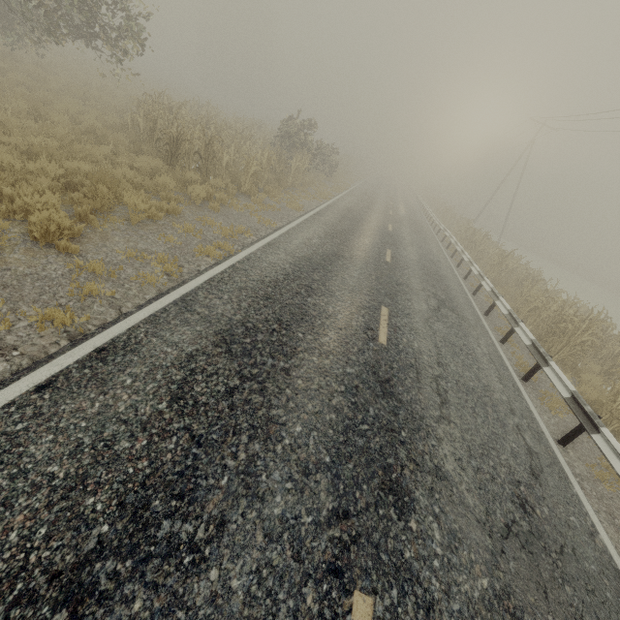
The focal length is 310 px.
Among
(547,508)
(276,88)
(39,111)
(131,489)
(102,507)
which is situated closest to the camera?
(102,507)

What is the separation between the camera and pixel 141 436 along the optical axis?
2.98 meters

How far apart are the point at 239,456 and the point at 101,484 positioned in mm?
1168

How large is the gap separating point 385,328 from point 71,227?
624 cm

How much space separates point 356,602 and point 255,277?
528 centimetres

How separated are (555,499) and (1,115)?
603 inches

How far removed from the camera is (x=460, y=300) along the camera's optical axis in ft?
36.3

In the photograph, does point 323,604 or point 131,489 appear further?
point 131,489

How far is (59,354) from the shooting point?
3467 millimetres

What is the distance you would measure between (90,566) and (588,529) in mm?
5986

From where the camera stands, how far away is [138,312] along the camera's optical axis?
14.6 feet

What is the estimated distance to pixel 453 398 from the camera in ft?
18.2

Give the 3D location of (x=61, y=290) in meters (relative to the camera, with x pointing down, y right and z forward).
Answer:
(-0.28, -3.55, 4.43)

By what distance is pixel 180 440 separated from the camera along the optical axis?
3076 millimetres

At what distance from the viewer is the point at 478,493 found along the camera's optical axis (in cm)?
397

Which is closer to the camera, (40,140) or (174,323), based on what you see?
(174,323)

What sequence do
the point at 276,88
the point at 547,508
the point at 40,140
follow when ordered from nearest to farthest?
1. the point at 547,508
2. the point at 40,140
3. the point at 276,88

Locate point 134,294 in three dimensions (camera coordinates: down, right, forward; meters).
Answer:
(-0.24, -2.77, 4.89)

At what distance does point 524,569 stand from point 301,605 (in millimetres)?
2664

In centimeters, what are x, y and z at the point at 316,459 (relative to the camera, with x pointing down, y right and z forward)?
(166, 7, 345)

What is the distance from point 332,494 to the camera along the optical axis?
3184 millimetres

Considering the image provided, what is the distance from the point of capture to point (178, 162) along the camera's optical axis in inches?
426

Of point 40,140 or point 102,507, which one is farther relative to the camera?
point 40,140
